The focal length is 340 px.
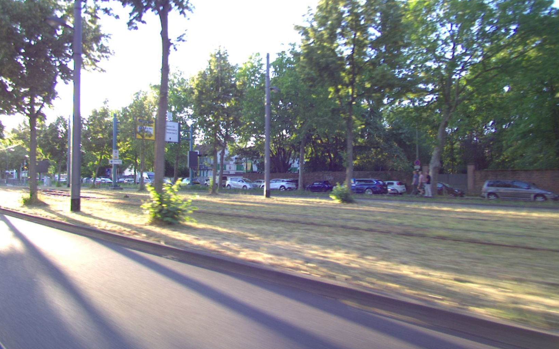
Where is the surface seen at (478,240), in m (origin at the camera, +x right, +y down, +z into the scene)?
(4.23, 1.36, 7.62)

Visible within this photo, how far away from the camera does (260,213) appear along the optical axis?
1270 cm

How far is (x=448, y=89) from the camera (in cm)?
2665

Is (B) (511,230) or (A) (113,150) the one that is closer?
(B) (511,230)

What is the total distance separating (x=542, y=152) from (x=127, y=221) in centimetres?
4379

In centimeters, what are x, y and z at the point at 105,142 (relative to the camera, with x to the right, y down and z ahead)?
(-1855, -325, 3523)

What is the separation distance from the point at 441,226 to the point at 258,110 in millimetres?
26142

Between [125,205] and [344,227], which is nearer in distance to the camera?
[344,227]

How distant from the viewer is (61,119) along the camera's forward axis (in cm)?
4090

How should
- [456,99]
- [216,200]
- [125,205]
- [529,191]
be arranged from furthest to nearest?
1. [456,99]
2. [529,191]
3. [216,200]
4. [125,205]

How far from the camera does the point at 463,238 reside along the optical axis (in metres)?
7.79

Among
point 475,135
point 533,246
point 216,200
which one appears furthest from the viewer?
point 475,135

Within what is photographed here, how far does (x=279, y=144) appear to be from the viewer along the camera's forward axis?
48430 mm

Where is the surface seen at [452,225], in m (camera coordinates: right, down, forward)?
(4.79, 1.38, 9.87)

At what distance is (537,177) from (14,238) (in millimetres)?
37754

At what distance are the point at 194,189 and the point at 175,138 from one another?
606 centimetres

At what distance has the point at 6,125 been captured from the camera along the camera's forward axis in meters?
19.7

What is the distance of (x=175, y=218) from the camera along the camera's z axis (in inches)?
337

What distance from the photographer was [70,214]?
11.2 metres

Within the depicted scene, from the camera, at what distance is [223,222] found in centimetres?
1036

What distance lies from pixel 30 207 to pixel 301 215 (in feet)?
37.9

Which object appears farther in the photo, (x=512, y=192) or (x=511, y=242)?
(x=512, y=192)

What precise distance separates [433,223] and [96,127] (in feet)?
112
